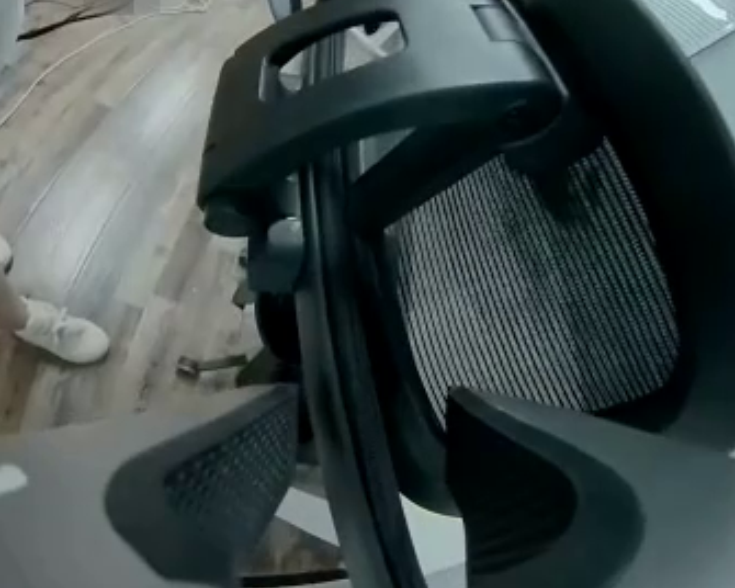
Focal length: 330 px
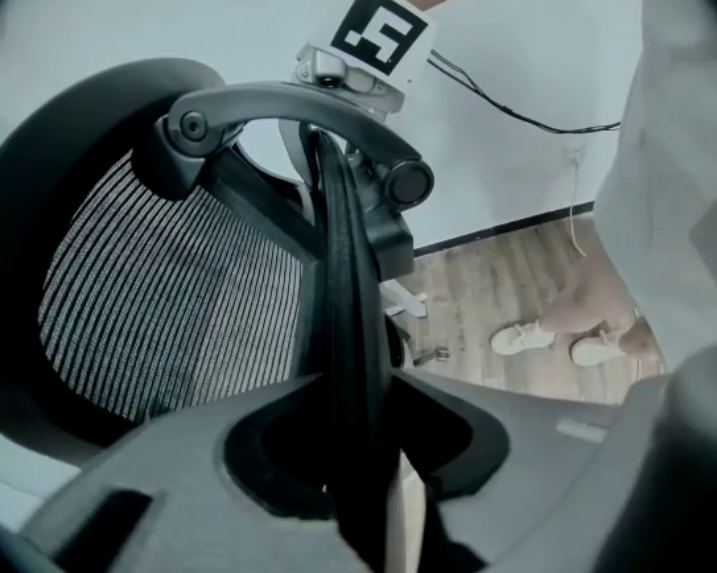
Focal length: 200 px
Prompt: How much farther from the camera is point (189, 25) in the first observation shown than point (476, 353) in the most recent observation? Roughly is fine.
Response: 14 inches.

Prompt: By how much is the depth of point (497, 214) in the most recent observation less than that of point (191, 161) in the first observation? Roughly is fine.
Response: 10 inches.

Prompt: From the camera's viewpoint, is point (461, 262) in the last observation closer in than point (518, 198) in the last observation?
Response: No.

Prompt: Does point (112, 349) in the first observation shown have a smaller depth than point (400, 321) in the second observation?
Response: Yes.

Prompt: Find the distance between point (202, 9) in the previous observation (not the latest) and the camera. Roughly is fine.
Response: Roughly 49 inches.

